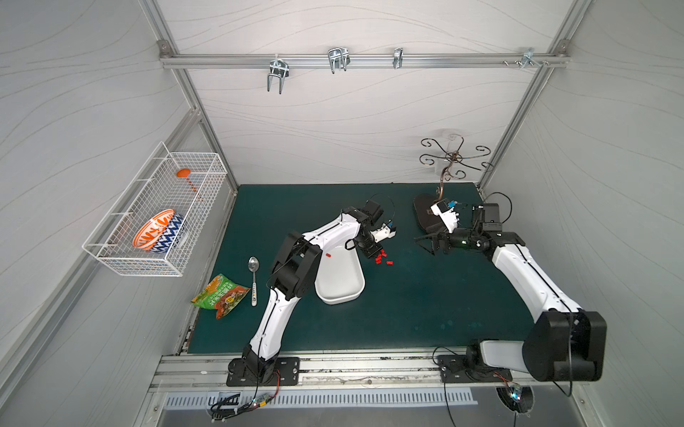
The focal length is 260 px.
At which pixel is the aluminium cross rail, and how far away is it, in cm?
(167, 60), 77.9 cm
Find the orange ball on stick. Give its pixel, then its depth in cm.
(183, 173), 80.0 cm
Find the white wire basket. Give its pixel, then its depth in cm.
(154, 228), 66.0 cm
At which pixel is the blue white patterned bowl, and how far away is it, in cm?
(170, 238), 59.6 cm
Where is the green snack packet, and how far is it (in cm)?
(222, 295), 85.8 cm
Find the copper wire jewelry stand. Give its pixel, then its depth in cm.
(454, 159), 88.1 cm
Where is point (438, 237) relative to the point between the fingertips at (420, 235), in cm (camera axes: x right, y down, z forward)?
2.0, -0.4, -9.8
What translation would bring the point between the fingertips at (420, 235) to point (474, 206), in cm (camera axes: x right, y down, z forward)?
10.8, -8.8, -12.4
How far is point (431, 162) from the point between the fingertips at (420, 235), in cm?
24.1
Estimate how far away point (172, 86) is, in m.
0.84
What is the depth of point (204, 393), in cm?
72.2
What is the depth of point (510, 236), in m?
0.61
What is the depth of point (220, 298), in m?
0.84
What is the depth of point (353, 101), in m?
0.95
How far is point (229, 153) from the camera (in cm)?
111.6
